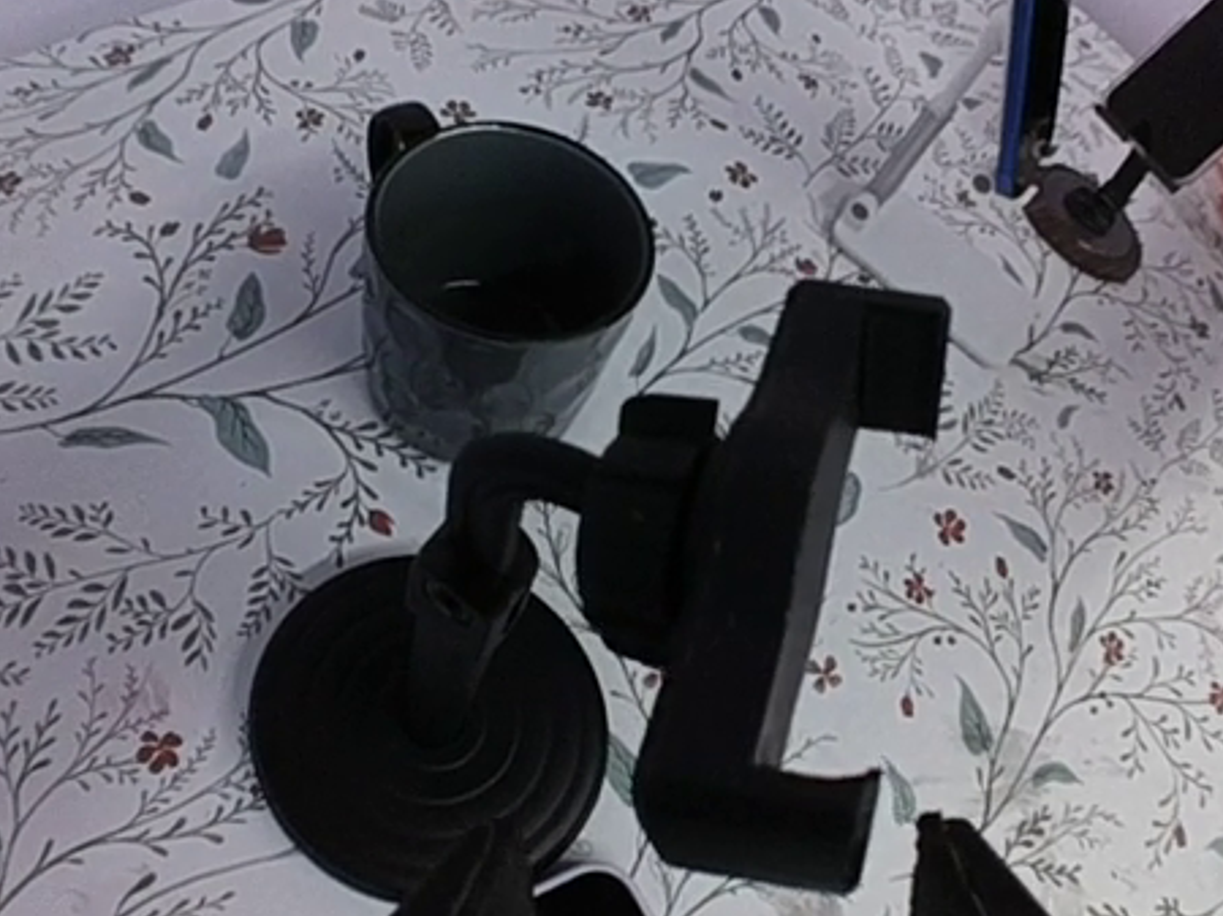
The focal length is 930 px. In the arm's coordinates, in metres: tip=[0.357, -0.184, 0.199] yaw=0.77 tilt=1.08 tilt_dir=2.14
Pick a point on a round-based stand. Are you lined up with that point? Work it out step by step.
Round-based stand: pixel (373, 800)
Where the gripper would land, going straight down: (720, 861)
Offset right in the picture ≈ -0.041 m
Offset up in the picture ≈ 0.027 m
Picture right, in the arm's axes = (cos(yaw), sin(yaw)) = (cos(0.77), sin(0.77)) = (0.718, 0.696)
Picture up, in the arm's axes = (-sin(yaw), cos(yaw)) = (-0.696, 0.718)
Move = offset right * picture right + offset up * picture up = -0.041 * (0.718, 0.696) + 0.027 * (-0.696, 0.718) = (-0.048, -0.009) m
Goal = tip + move = (0.357, -0.184) + (-0.048, -0.009) = (0.309, -0.193) m
Distance to move = sqrt((-0.048)^2 + (-0.009)^2) = 0.049 m
Lined up (within 0.02 m)? 0.049 >= 0.02, so no
